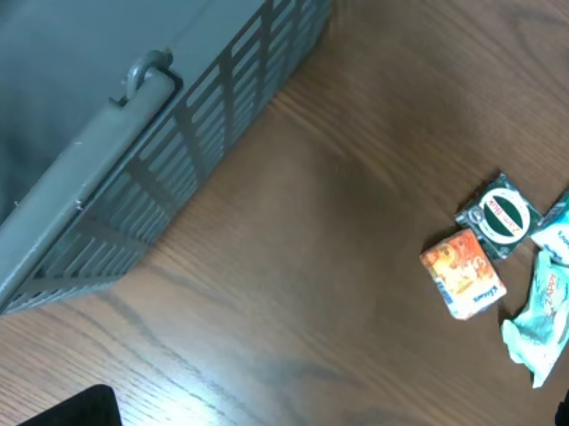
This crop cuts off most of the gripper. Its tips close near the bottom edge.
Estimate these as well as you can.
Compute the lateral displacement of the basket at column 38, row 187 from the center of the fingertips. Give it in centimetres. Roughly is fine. 10 left
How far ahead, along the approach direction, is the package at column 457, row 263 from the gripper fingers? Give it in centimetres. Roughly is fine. 31
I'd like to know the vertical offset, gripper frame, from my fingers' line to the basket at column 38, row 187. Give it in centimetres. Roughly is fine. 3 up
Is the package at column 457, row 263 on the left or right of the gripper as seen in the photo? right
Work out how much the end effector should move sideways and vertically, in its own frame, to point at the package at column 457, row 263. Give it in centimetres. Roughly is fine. 12 right, 13 down
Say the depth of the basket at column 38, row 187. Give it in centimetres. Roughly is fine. 15
